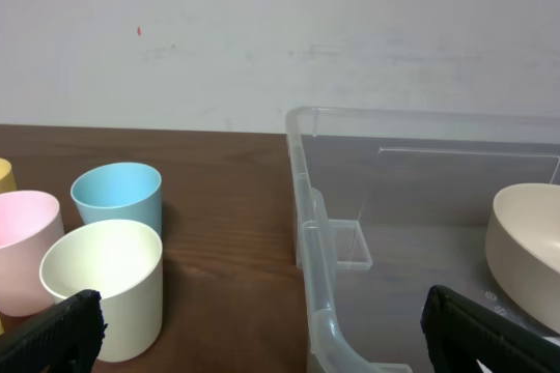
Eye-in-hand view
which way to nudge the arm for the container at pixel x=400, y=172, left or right right
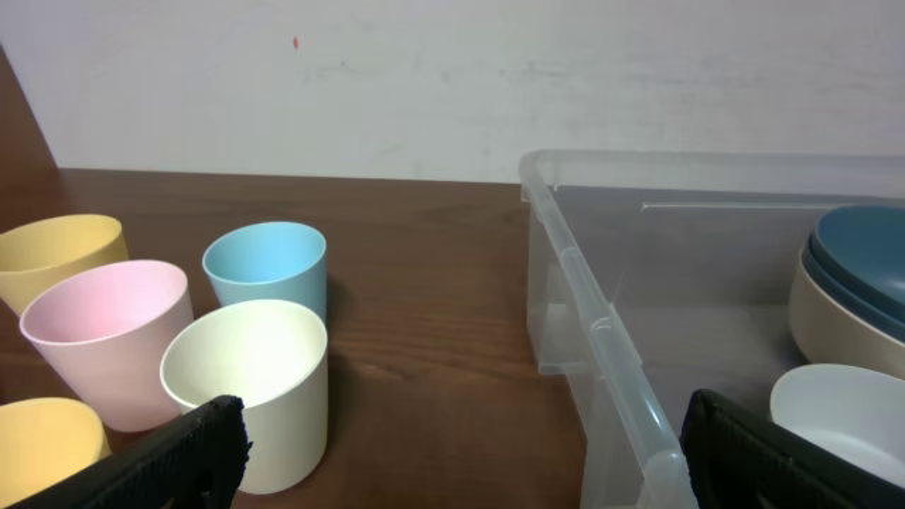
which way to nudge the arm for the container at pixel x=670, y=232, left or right right
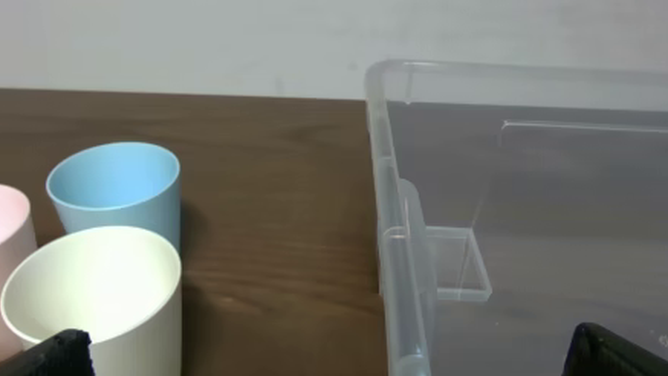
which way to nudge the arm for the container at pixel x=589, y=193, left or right right
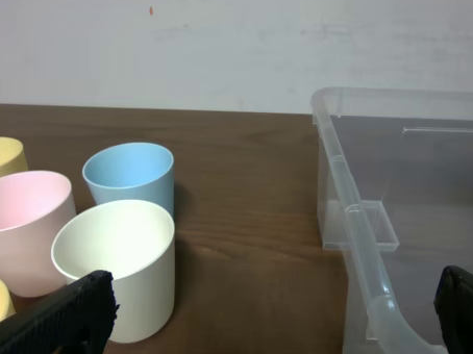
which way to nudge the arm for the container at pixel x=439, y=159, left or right right
